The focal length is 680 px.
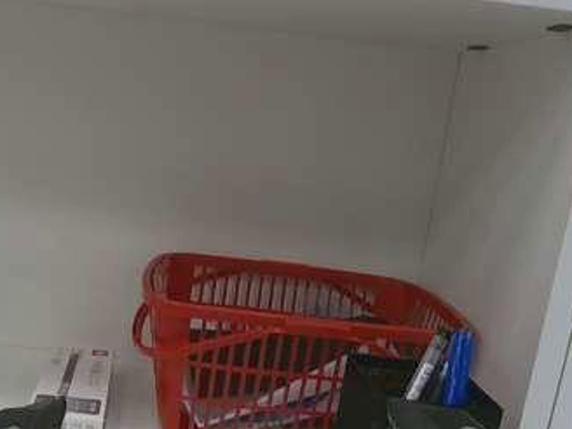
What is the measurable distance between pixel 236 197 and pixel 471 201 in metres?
0.21

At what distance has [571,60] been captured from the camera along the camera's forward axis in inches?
18.07

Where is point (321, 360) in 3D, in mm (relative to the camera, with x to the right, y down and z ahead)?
(25, 105, 493)

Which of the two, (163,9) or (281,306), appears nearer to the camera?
(163,9)

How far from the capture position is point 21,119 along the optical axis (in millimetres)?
613

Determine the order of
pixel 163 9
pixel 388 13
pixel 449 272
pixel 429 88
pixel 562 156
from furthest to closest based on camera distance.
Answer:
pixel 429 88 > pixel 449 272 > pixel 163 9 > pixel 388 13 > pixel 562 156

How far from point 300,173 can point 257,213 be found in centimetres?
5.5

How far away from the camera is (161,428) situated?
0.53 meters

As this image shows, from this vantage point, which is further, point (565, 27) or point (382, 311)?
point (382, 311)

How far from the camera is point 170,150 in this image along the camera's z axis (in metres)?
0.63

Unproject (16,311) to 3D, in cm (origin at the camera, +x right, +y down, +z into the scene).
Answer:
(-26.4, 9.5, 63.9)

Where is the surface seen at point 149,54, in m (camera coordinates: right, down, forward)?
(-0.125, -0.145, 0.618)

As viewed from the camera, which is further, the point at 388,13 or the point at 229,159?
the point at 229,159

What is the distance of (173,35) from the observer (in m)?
0.62

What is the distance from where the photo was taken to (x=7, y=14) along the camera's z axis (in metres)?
0.60

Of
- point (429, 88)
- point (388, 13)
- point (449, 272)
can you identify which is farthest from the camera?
point (429, 88)

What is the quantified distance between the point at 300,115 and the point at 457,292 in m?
0.21

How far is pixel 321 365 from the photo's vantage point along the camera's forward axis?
49.5cm

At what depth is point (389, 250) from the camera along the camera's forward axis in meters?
0.67

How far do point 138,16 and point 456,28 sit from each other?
27.4cm

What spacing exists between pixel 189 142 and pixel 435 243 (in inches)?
9.62

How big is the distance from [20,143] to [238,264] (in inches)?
9.19

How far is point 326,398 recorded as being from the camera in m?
0.51
